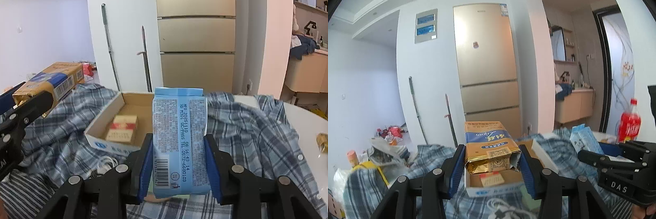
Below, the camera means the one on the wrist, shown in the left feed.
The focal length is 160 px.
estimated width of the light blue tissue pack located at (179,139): 3.5 centimetres
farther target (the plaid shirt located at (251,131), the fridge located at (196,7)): the fridge
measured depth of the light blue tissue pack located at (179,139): 10.7 centimetres
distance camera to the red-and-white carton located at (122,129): 33.3 centimetres
